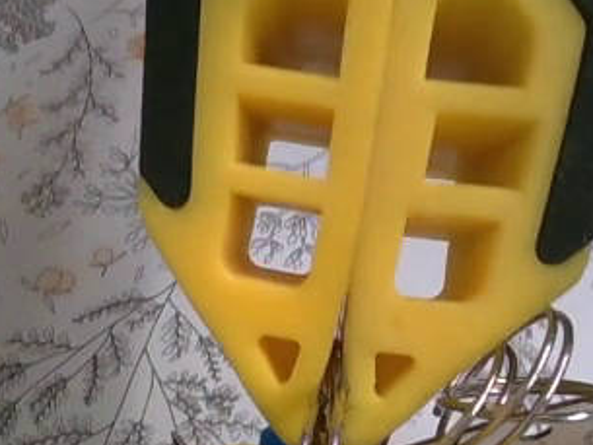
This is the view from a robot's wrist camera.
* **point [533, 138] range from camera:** 8.2 cm
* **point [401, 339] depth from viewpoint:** 8.8 cm
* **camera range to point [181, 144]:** 8.5 cm
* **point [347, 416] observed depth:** 9.1 cm
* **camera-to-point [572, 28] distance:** 7.8 cm
